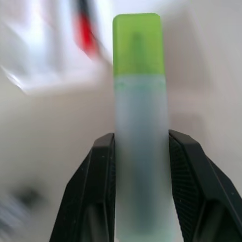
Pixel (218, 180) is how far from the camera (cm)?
It's roughly 6.0 centimetres from the lens.
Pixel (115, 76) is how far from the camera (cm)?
It's roughly 9.4 centimetres from the lens.
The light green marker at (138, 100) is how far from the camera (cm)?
It's roughly 8.9 centimetres from the lens.
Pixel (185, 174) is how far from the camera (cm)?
It's roughly 6.7 centimetres from the lens.
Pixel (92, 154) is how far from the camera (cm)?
It's roughly 7.1 centimetres from the lens.
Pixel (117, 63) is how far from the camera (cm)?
It's roughly 9.4 centimetres from the lens.
